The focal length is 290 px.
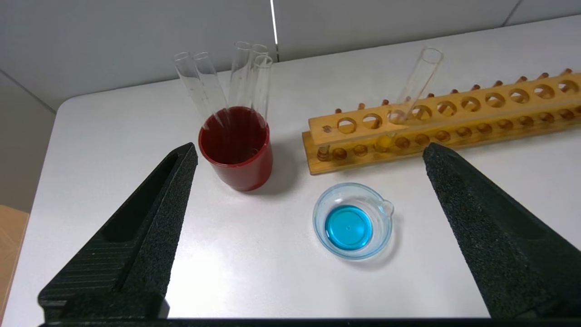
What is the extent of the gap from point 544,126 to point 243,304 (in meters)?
0.46

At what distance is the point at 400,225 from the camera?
0.37m

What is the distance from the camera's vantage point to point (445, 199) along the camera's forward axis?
107 millimetres

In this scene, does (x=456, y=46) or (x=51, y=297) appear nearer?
(x=51, y=297)

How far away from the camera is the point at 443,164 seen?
0.352 ft

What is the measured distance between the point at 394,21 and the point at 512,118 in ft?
0.76

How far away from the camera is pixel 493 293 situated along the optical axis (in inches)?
3.18

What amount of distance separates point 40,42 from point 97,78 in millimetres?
85

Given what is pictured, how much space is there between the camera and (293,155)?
0.42 m

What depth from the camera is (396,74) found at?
479mm

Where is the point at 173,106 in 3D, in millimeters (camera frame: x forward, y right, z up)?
(482, -189, 90)

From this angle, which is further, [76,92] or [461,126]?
[76,92]

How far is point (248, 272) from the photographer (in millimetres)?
354

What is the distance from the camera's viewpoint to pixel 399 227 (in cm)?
36.6

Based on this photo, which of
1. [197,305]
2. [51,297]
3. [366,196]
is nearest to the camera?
[51,297]

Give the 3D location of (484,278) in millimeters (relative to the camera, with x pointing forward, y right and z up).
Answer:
(85, 58, -34)

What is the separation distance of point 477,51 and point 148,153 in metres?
0.56
